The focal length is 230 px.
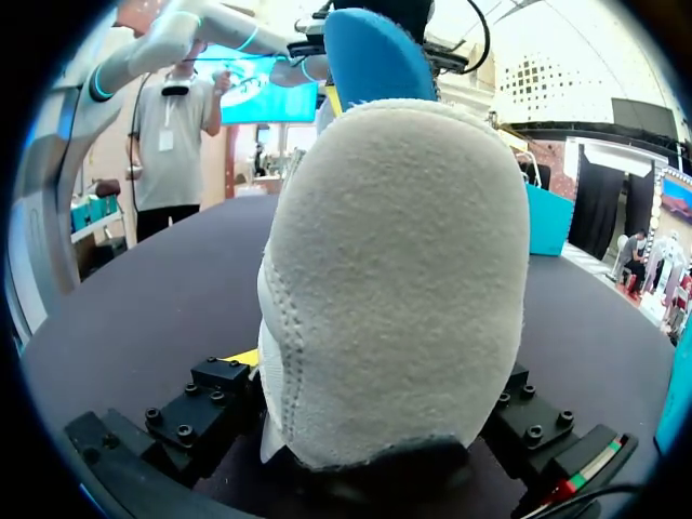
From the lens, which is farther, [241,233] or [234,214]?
[234,214]

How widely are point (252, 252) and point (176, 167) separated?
0.862 meters

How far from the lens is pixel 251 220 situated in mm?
446

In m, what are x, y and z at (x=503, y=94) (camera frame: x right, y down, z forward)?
(3.982, -4.805, 4.059)

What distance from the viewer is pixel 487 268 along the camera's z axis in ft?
0.147

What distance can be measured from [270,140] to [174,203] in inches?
148.52

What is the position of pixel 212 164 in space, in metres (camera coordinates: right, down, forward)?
(-2.691, -1.831, 3.187)

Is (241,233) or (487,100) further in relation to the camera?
(487,100)

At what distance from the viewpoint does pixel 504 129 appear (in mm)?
4738

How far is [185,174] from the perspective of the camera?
728 millimetres

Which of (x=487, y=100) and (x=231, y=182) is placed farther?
(x=487, y=100)

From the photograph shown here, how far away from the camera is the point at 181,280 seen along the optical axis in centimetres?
19.8

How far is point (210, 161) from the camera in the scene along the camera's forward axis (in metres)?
3.110

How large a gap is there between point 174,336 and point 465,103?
7214 mm

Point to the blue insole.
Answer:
(372, 54)

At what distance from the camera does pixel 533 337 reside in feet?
0.508

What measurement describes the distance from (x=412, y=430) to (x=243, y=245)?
0.326 metres

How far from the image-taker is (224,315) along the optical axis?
0.526 ft
